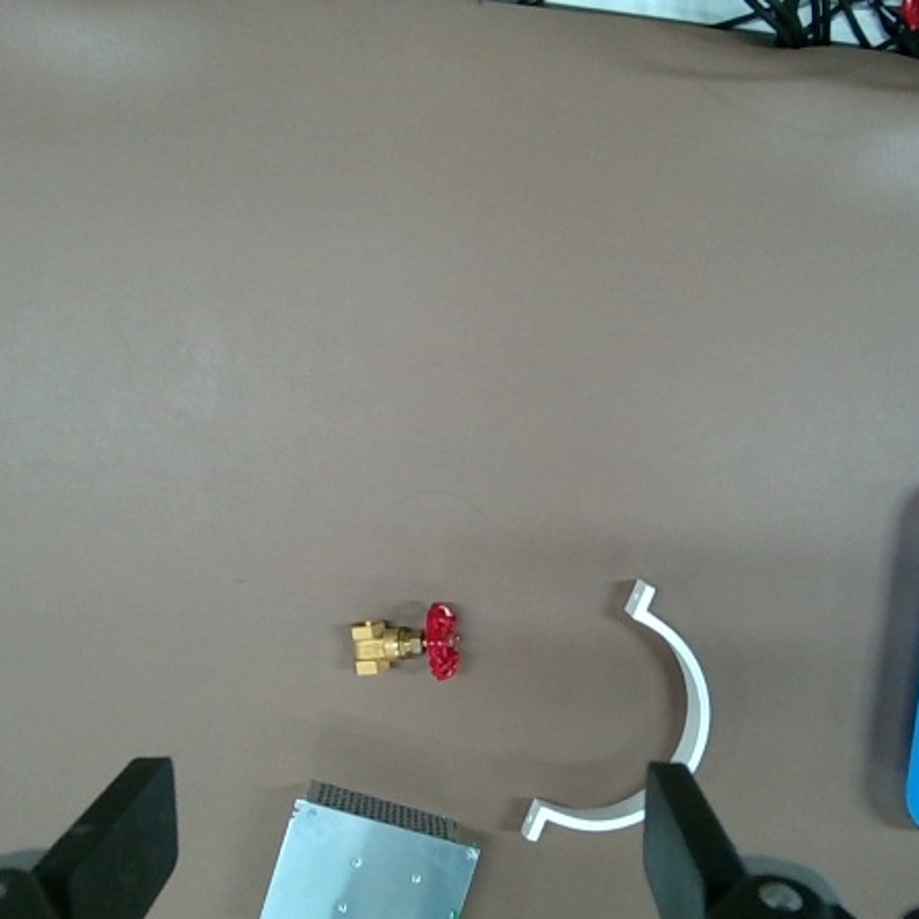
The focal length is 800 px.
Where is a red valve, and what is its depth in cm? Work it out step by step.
Position in the image: (441, 619)
Edge pixels: (438, 602), (445, 678)
Size in the image = √((445 - 438)² + (678 - 602)²) = 76 px
True size ≈ 5.1 cm
Depth = focal length × true size / size in the image = 800 × 5.1 / 76 = 53.7 cm
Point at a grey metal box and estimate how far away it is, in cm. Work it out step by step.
Position in the image: (373, 874)
Edge pixels: (278, 855), (462, 907)
Size in the image = √((462 - 278)² + (907 - 855)²) = 191 px
True size ≈ 13.0 cm
Depth = focal length × true size / size in the image = 800 × 13.0 / 191 = 54.5 cm
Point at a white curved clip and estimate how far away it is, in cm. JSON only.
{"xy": [629, 812], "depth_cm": 56.6}
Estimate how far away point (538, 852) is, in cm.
58.3
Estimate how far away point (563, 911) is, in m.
0.585
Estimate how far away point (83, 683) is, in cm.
55.8
